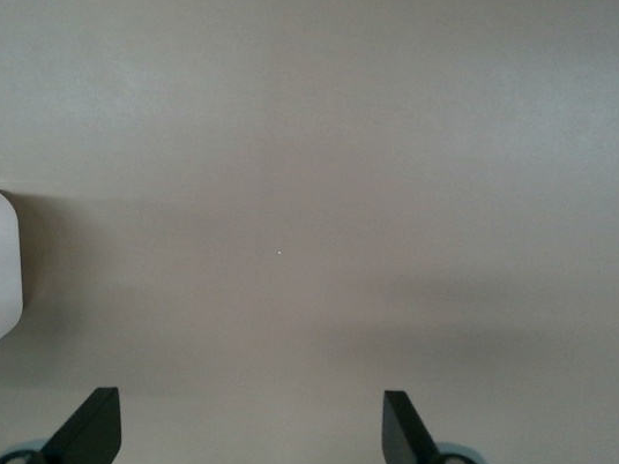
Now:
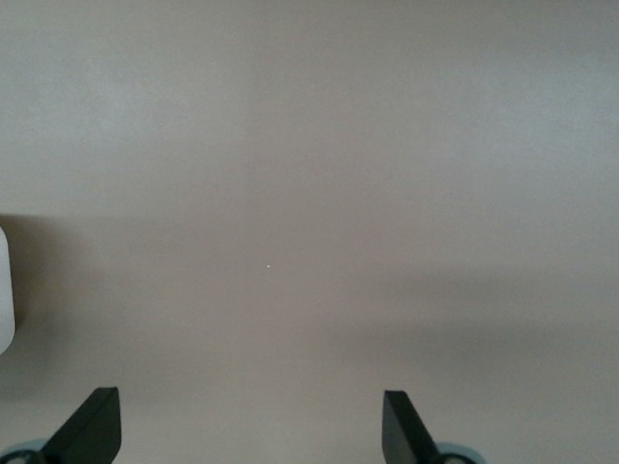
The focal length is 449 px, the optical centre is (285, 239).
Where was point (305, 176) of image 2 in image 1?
[321, 163]
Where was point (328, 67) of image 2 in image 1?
[348, 54]
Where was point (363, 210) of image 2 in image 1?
[377, 200]
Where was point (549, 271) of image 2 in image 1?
[560, 267]
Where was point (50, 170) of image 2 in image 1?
[62, 149]
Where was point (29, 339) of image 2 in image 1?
[36, 320]
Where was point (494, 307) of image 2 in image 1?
[504, 301]
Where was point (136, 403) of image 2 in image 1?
[143, 387]
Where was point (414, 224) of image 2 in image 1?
[427, 215]
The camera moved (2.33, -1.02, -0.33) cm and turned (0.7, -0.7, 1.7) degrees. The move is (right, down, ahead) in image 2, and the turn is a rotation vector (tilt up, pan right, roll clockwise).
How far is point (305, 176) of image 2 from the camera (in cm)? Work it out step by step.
In image 1: (321, 163)
Lens distortion: small
With the camera's turn undone = (321, 163) rotated by (-0.7, 0.7, -1.7) degrees = (324, 167)
Parallax in x = 324 − 305 = 19 px
Pixels from centre = 324 − 285 = 39 px
Depth = (focal length × move right − pixels from centre × move ahead) / parallax = (449 × 2.33 − 39 × (-0.33)) / 19 = (1046.17 − (-12.87)) / 19 = 1059.04 / 19 = 55.7 cm
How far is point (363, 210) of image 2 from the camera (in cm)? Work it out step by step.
In image 1: (377, 200)
Lens distortion: small
With the camera's turn undone = (377, 200) rotated by (-0.7, 0.7, -1.7) degrees = (382, 203)
Parallax in x = 382 − 363 = 19 px
Pixels from centre = 382 − 285 = 97 px
Depth = (focal length × move right − pixels from centre × move ahead) / parallax = (449 × 2.33 − 97 × (-0.33)) / 19 = (1046.17 − (-32.01)) / 19 = 1078.18 / 19 = 56.7 cm
